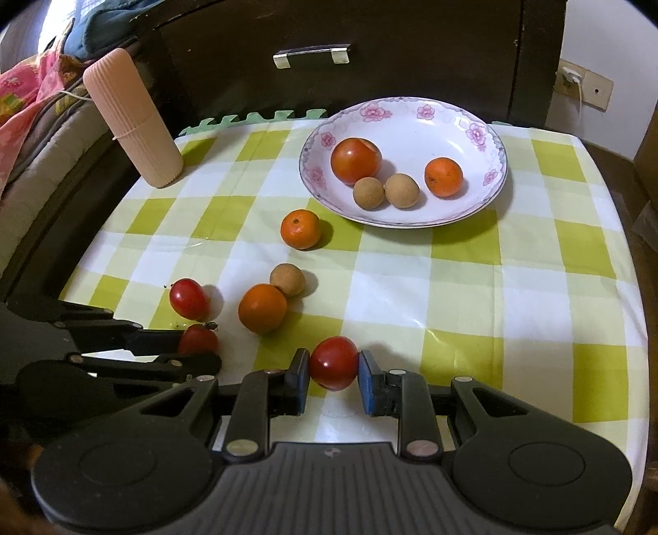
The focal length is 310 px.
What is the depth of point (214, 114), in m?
0.402
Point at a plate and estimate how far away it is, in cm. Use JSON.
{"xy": [488, 198], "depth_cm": 19.9}
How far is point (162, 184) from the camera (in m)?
0.334
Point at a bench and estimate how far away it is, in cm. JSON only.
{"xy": [534, 288], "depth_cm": 19.3}
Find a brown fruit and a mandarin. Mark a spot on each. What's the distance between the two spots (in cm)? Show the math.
Brown fruit: pixel (286, 279), depth ≈ 21.6 cm
Mandarin: pixel (300, 229), depth ≈ 23.5 cm
Offset in the image plane ≈ 4.0 cm
Depth offset = 23.5 - 21.6 = 1.9 cm
Distance = √(offset in the image plane² + depth offset²) = √(4.0² + 1.9²) = 4.4 cm
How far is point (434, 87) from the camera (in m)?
0.282
